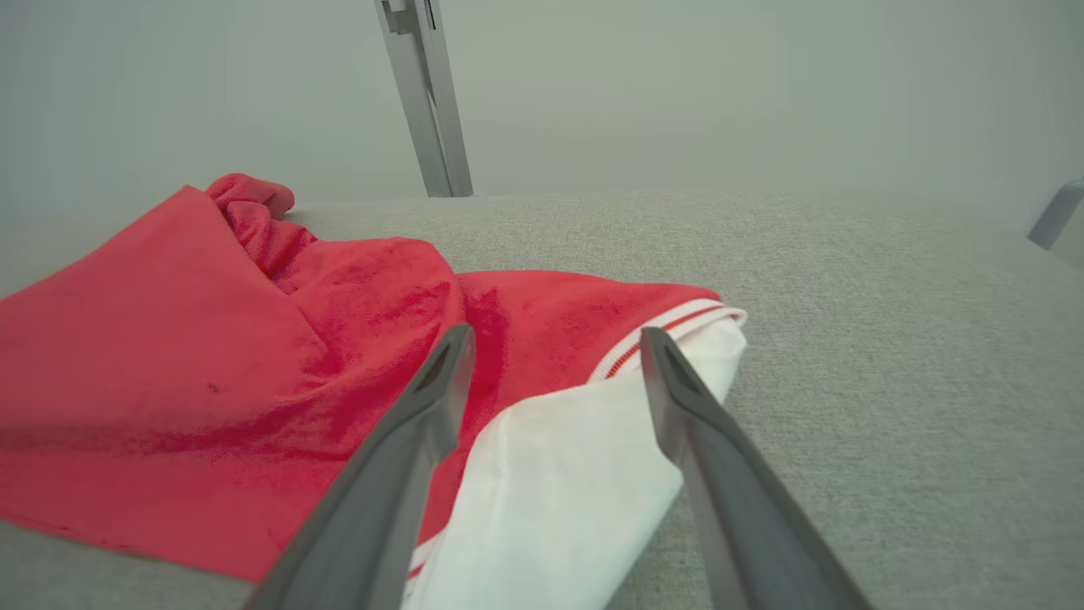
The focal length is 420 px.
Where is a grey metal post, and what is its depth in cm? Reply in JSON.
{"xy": [428, 93], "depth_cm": 58.3}
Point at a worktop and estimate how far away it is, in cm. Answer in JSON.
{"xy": [846, 296], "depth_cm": 22.1}
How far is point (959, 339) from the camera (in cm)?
19.6
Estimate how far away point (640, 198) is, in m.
0.34
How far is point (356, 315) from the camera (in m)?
0.20
